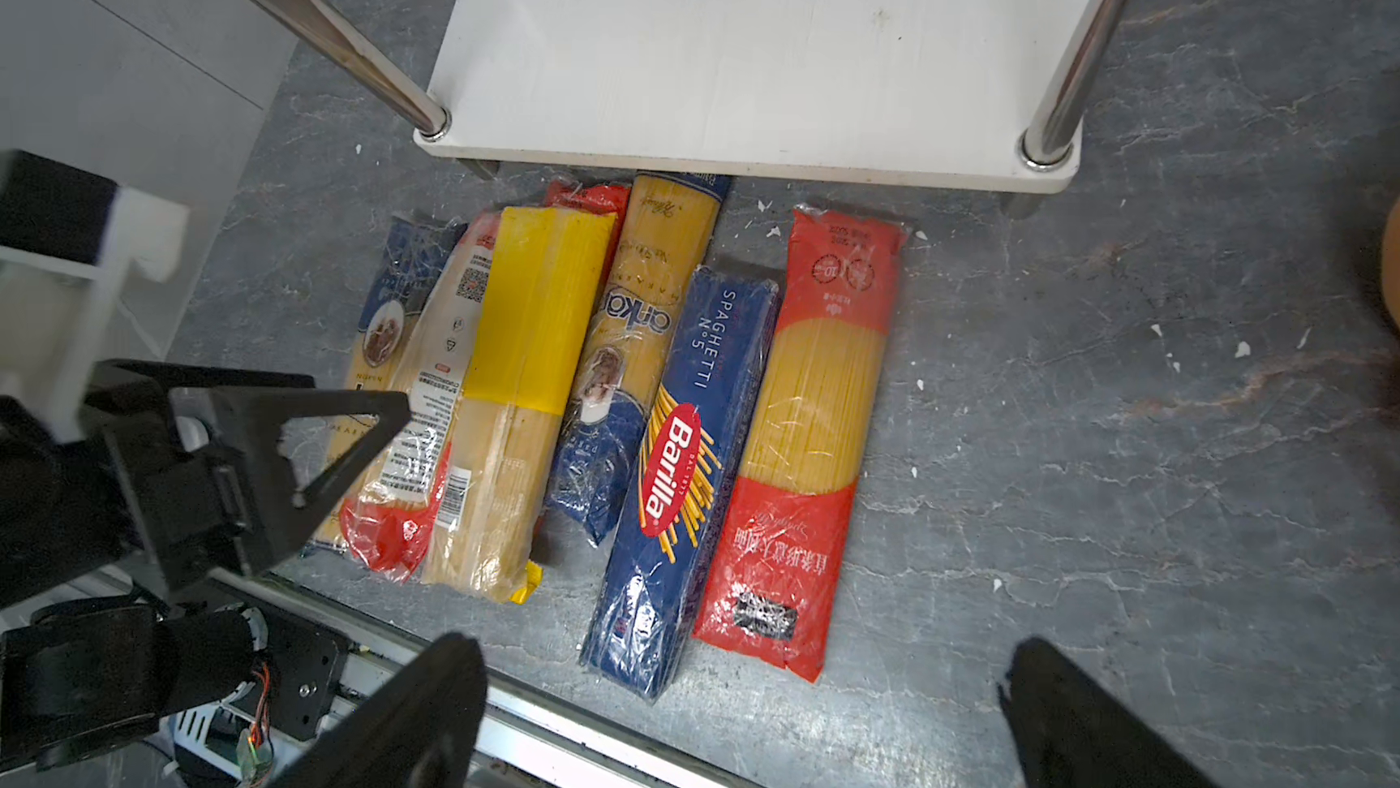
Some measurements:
If the box drawn around the red-ended pack near 765,617 is expanded until it covers the white label near 457,485 too, which vertical edge of the box stays where it was, the right or left one? Format: JSON
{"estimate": "right"}
If the blue Barilla pack near 700,418 stays put and the white label near 457,485 is nudged so they touch, which way is the white label near 457,485 nudged, left or right, as the camera sees it? Format: JSON
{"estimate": "right"}
